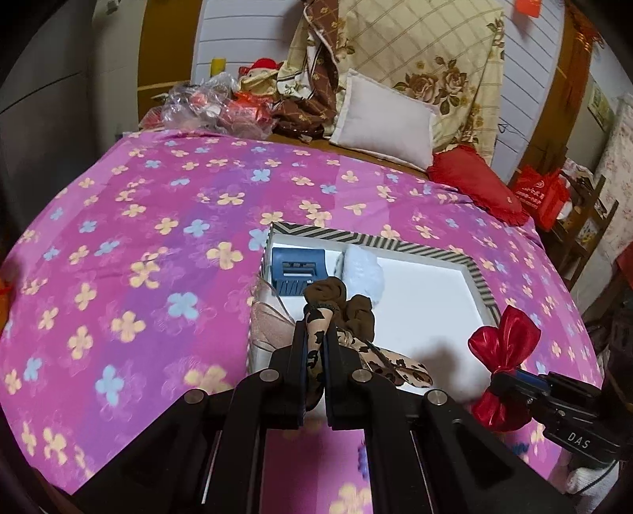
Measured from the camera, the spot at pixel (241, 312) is 25 cm away.
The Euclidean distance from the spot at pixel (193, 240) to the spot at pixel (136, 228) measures 11 cm.
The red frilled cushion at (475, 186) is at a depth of 66 cm.
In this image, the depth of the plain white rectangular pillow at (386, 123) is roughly 76 cm.
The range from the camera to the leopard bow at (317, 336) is 11 cm.
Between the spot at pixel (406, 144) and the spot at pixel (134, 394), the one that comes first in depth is the spot at pixel (134, 394).
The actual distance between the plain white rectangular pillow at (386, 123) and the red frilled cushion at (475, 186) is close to 39 cm.
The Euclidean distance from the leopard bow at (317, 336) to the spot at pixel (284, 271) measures 16 cm.
